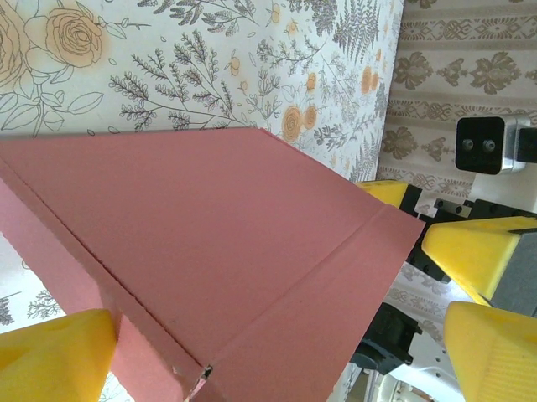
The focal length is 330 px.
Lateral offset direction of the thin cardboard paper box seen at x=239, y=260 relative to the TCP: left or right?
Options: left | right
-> left
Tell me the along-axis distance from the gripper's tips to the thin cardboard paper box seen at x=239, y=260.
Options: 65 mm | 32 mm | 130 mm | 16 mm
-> 32 mm
